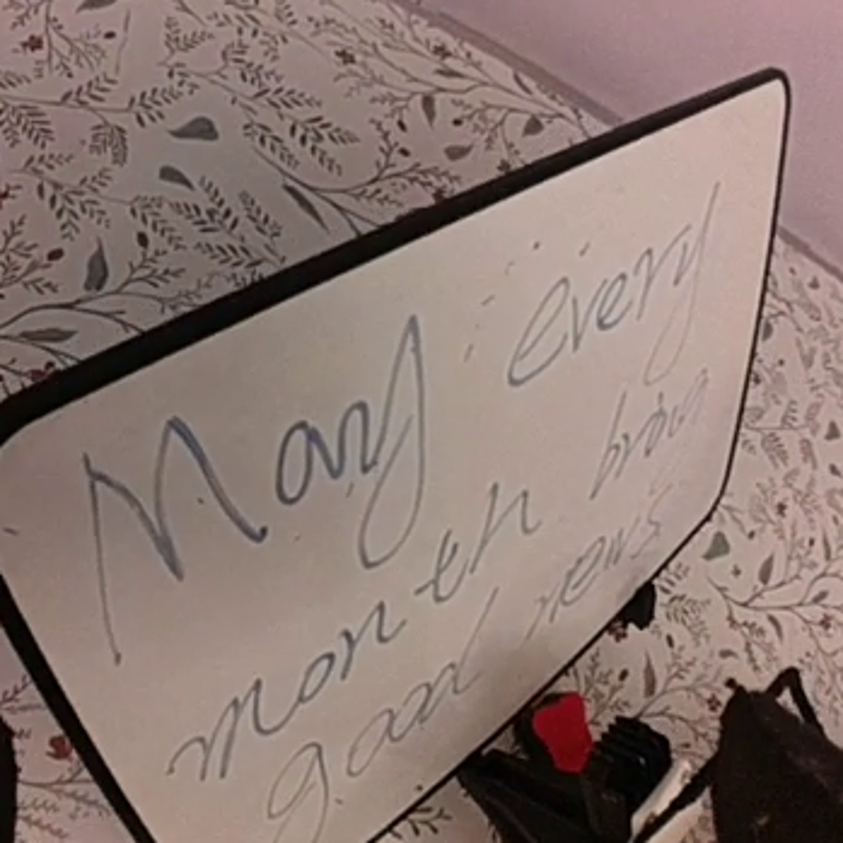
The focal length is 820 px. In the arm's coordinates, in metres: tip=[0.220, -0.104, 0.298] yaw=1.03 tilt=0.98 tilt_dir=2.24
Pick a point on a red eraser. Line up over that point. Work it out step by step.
Red eraser: at (559, 723)
Going straight down, the gripper lands at: (138, 713)
Error right in the image: about 0.260 m
Error up in the image: about -0.013 m
Image right, in the arm's axes = (cos(yaw), sin(yaw)) = (cos(1.03), sin(1.03)) = (0.515, 0.857)
Image up, in the arm's axes = (-sin(yaw), cos(yaw)) = (-0.857, 0.515)
Move = error right * image right + error up * image up = 0.260 * (0.515, 0.857) + (-0.013) * (-0.857, 0.515) = (0.145, 0.216) m
New position = tip + move = (0.220, -0.104) + (0.145, 0.216) = (0.365, 0.112) m
Distance to move = sqrt(0.145^2 + 0.216^2) = 0.260 m
Lined up before moving (within 0.02 m)? 0.260 >= 0.02, so no
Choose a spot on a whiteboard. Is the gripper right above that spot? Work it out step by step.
Whiteboard: at (291, 542)
Going straight down, the gripper lands at: (138, 713)
Error right in the image: about 0.038 m
Error up in the image: about 0.051 m
Image right, in the arm's axes = (cos(yaw), sin(yaw)) = (cos(1.03), sin(1.03)) = (0.515, 0.857)
Image up, in the arm's axes = (-sin(yaw), cos(yaw)) = (-0.857, 0.515)
Move = error right * image right + error up * image up = 0.038 * (0.515, 0.857) + 0.051 * (-0.857, 0.515) = (-0.024, 0.059) m
New position = tip + move = (0.220, -0.104) + (-0.024, 0.059) = (0.196, -0.045) m
Distance to move = sqrt((-0.024)^2 + 0.059^2) = 0.064 m
Lined up (within 0.02 m)? 0.064 >= 0.02, so no
